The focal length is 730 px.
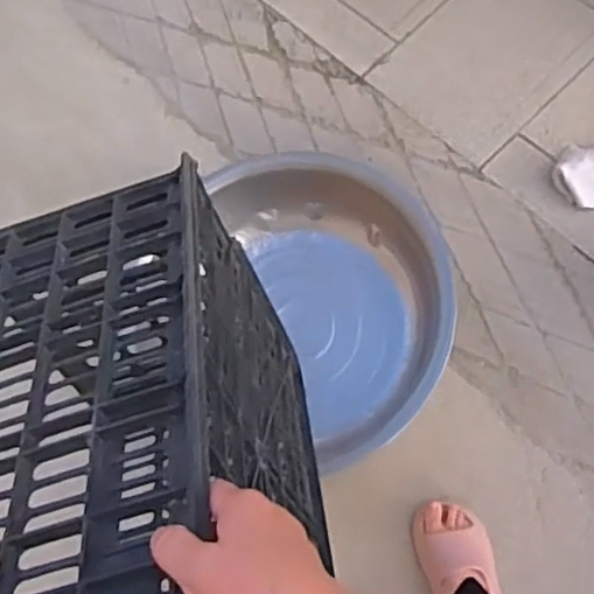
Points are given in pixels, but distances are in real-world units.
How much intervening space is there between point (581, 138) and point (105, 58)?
1092mm

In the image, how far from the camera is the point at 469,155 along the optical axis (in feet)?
4.62

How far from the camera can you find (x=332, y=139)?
1.49 m

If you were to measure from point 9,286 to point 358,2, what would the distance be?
3.908 feet

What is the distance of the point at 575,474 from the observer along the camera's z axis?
1.24m

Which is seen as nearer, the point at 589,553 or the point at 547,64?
the point at 589,553

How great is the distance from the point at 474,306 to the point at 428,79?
1.597ft

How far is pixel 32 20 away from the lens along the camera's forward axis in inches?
72.89

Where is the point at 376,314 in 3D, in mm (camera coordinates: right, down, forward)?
(152, 33, 1392)

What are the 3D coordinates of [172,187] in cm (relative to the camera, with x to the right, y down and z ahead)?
(-11.1, -9.8, 65.3)

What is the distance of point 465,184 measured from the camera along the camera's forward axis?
138.6 cm

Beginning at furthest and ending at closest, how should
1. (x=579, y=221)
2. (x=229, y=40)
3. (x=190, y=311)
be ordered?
1. (x=229, y=40)
2. (x=579, y=221)
3. (x=190, y=311)

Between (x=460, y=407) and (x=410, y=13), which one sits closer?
(x=460, y=407)

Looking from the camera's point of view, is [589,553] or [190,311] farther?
[589,553]

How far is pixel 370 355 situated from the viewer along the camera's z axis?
1386mm

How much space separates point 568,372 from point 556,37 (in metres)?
0.70

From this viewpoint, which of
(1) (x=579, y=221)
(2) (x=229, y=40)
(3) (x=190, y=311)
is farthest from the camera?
(2) (x=229, y=40)

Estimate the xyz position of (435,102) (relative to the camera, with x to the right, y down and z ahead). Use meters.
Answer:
(0.280, -0.392, 1.463)

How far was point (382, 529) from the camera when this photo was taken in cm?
124.5

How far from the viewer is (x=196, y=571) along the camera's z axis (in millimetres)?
353

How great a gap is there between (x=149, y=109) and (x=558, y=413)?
1.09 m

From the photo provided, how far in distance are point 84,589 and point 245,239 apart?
109.6 centimetres

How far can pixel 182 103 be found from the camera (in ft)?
5.33
